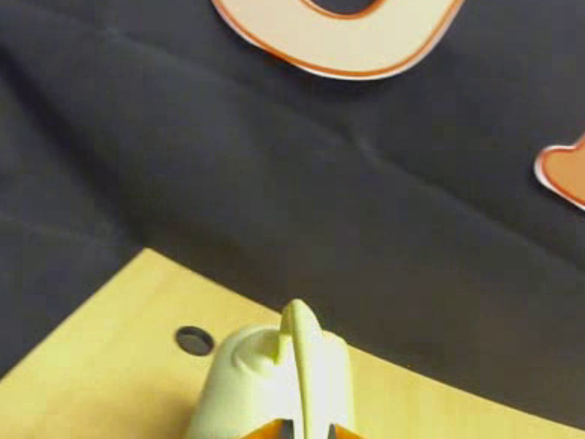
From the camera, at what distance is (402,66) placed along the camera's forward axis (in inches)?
19.68

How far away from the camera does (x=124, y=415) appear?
46.9 centimetres

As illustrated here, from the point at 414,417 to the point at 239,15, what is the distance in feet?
2.193

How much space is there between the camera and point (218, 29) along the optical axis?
51.8 cm

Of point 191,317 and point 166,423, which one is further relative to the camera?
point 191,317

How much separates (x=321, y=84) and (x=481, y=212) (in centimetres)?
26.5

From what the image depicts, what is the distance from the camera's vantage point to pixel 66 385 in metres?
0.472

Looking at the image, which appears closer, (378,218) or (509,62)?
(509,62)

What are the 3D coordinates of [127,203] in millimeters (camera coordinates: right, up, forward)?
(-246, 27, 685)

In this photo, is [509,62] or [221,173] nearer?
[509,62]

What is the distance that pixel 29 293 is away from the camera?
29.38 inches

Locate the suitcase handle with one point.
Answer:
(289, 369)

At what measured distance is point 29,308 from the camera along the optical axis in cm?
75.7

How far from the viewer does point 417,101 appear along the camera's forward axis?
0.517 meters

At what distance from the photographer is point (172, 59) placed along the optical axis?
54.6 centimetres

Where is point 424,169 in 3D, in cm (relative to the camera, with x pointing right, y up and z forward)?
(15.7, 6.8, 55.5)

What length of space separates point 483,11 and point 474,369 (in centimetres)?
58.9

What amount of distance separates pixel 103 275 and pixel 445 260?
556 millimetres
